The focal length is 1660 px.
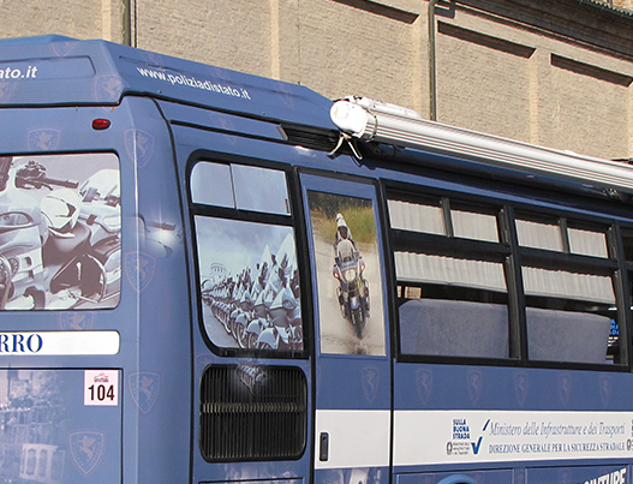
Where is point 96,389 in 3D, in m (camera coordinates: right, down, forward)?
(-1.02, 0.68, 7.67)

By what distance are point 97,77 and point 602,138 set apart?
26781 millimetres

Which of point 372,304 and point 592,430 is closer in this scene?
point 372,304

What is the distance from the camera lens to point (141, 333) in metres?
7.64

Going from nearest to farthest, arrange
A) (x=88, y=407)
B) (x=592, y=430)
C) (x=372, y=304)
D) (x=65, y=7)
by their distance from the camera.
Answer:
(x=88, y=407)
(x=372, y=304)
(x=592, y=430)
(x=65, y=7)

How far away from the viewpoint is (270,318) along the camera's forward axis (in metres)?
8.39

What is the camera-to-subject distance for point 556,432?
423 inches

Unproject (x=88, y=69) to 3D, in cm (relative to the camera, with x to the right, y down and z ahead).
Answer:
(-110, -83, 808)

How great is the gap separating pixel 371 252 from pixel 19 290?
7.27 feet

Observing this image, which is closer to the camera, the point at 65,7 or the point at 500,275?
the point at 500,275

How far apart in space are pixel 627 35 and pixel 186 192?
27647 mm

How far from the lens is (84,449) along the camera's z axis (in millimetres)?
7641

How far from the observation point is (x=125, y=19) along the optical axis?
21788mm

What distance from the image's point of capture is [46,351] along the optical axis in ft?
25.5

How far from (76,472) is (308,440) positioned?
1.40 meters

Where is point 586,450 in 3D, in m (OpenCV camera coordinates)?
(1.81, 1.40, 11.05)

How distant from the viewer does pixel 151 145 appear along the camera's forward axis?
790 centimetres

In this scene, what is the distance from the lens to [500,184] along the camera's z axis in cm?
1053

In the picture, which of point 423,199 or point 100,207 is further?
point 423,199

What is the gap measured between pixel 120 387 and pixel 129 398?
0.06 m

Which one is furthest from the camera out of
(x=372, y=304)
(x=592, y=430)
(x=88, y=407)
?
(x=592, y=430)

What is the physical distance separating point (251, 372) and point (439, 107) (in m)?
20.7

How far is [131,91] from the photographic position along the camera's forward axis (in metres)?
7.99
